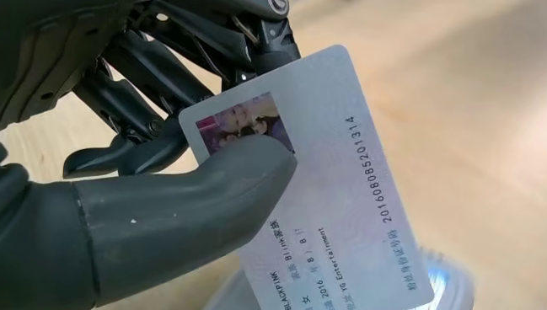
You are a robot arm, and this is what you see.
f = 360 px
Input: What's the camera's distance to the spot at 490,308? (Unit: m)
Output: Approximately 0.142 metres
Input: What's the camera's distance to the spot at 476,269? (Unit: m)
Output: Approximately 0.155 metres
Input: What's the camera's distance to the spot at 536,269? (Unit: m)
Output: Approximately 0.151 metres
Input: What's the camera's distance to the spot at 489,297? (Unit: m)
Output: Approximately 0.145 metres
Input: What's the camera's distance to the spot at 528,302? (Unit: m)
Output: Approximately 0.141 metres
